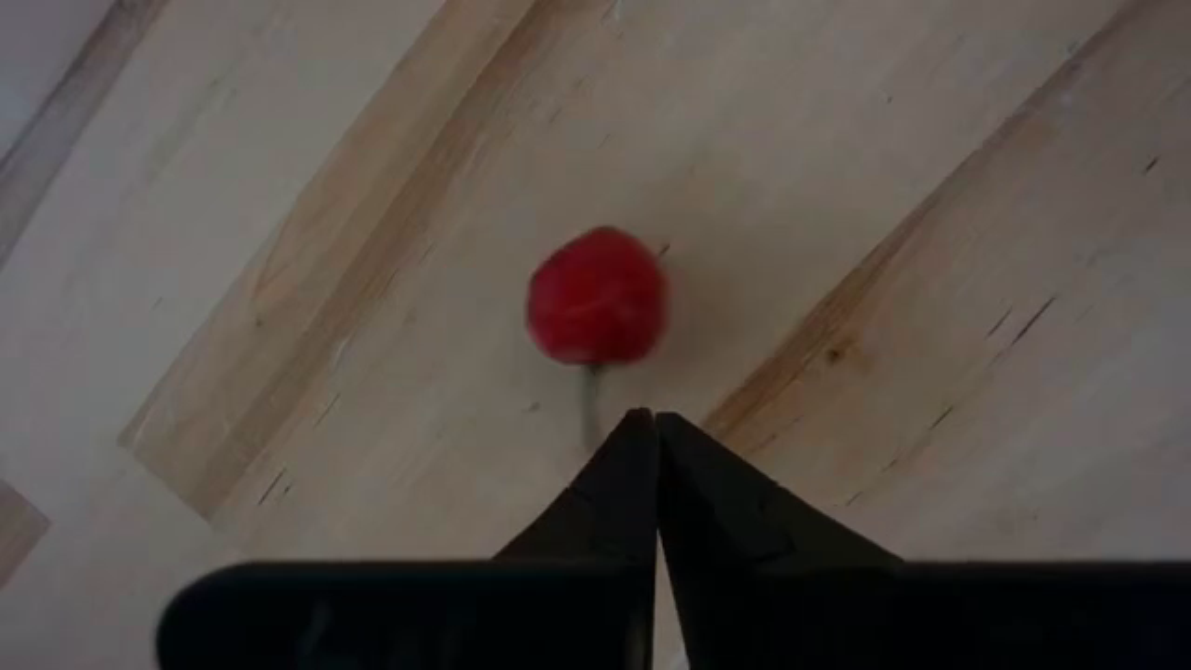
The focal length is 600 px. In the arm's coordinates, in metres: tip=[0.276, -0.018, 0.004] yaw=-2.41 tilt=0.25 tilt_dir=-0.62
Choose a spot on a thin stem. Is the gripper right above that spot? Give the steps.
Thin stem: pixel (592, 401)
Where the gripper would land: (653, 424)
Offset right in the image ≈ -0.012 m
Offset up in the image ≈ 0.004 m
Image right, in the arm's axes = (cos(yaw), sin(yaw)) = (cos(-2.41), sin(-2.41)) = (-0.744, -0.668)
Image up, in the arm's axes = (-sin(yaw), cos(yaw)) = (0.668, -0.744)
Move = offset right · image right + offset up · image up = -0.012 · (-0.744, -0.668) + 0.004 · (0.668, -0.744) = (0.012, 0.005) m
Target = tip + move = (0.276, -0.018) + (0.012, 0.005) = (0.288, -0.013) m
Distance to move = √(0.012² + 0.005²) = 0.013 m
Lined up (within 0.02 m)? 0.013 < 0.02, so yes
